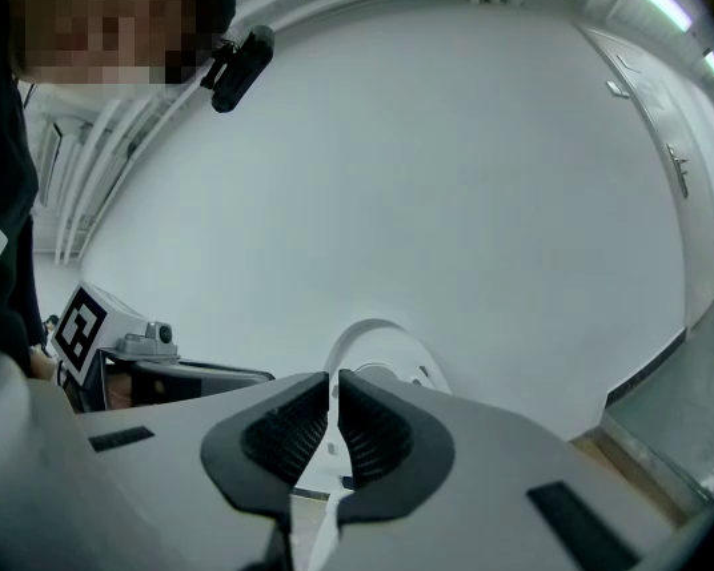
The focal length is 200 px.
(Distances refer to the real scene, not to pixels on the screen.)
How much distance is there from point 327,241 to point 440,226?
38.5 cm

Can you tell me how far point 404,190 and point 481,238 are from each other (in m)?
0.30

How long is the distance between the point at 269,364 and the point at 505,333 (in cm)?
88.1

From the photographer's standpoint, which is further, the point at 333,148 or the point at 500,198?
the point at 333,148

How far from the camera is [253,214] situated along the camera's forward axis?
75.4cm

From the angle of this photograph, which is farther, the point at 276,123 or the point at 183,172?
the point at 183,172

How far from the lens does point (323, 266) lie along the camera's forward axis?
2.296 ft

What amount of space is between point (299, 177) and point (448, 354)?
0.84 metres

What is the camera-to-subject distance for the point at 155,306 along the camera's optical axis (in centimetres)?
97.0

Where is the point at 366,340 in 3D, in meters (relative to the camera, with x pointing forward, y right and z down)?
(0.637, 0.033, 0.174)

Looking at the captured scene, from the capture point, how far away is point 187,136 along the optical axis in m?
0.85

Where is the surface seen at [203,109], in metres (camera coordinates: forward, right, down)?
(0.811, -0.979, -1.155)

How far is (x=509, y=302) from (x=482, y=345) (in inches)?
6.41

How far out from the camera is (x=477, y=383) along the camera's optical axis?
62.3 cm

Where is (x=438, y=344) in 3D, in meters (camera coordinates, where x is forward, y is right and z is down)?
(0.634, 0.267, 0.191)

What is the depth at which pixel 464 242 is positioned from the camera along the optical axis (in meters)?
0.61

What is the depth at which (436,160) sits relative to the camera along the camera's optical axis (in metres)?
0.61

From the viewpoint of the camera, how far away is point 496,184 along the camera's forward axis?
0.58 metres

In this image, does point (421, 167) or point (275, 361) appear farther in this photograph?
point (275, 361)

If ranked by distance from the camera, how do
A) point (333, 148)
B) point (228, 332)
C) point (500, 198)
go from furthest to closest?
point (228, 332) → point (333, 148) → point (500, 198)

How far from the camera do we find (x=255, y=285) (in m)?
0.76

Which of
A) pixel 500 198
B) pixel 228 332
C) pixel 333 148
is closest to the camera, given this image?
pixel 500 198

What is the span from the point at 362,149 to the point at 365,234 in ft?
1.08
